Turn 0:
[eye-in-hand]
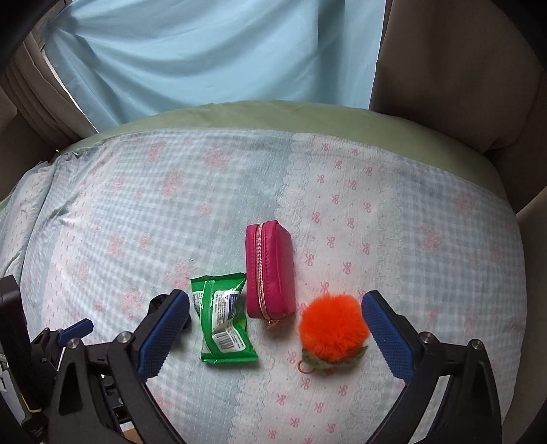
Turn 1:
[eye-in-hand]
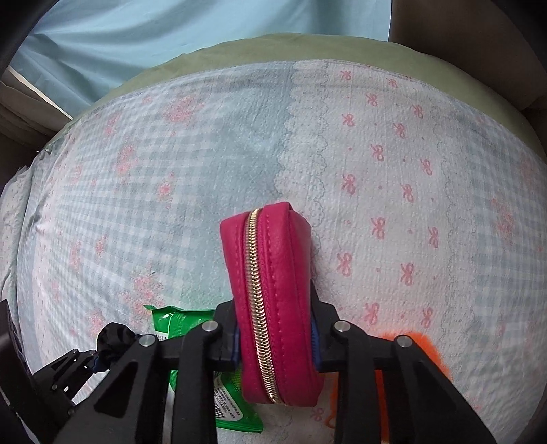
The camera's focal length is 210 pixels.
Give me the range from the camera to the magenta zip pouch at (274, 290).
About 82 millimeters

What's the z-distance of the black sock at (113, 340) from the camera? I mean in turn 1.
About 131 millimeters

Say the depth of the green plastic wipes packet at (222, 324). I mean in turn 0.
About 210 millimeters

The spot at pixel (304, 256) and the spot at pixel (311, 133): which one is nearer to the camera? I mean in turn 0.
The spot at pixel (304, 256)

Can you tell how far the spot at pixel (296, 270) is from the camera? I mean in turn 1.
About 86 millimeters

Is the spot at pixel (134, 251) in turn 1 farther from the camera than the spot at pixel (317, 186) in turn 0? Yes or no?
No

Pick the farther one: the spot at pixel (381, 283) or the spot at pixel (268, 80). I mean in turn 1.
The spot at pixel (268, 80)

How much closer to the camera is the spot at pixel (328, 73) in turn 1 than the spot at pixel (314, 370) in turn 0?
43 millimeters

